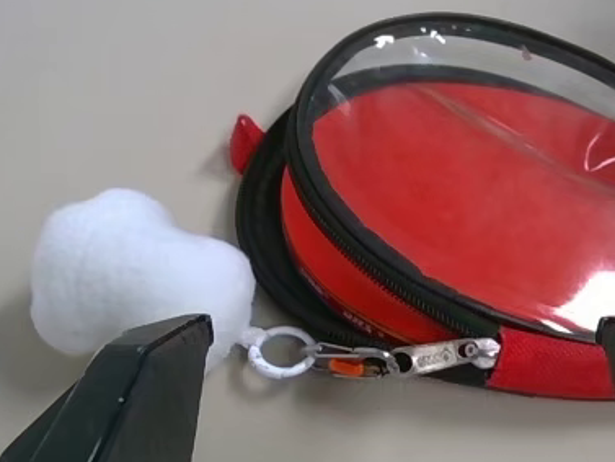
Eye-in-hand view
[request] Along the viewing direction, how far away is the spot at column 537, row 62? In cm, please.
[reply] 28.0 cm
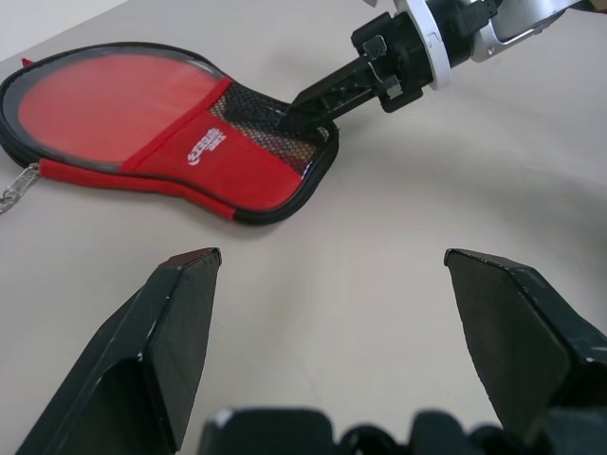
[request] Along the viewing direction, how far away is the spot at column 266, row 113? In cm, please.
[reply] 30.2 cm
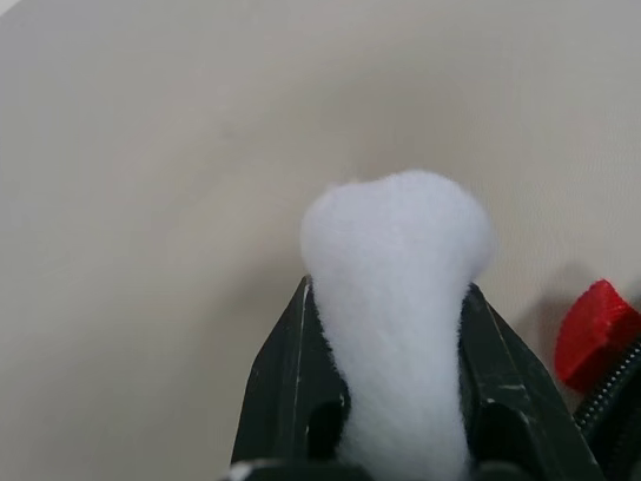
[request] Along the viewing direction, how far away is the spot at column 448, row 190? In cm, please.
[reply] 7.8 cm
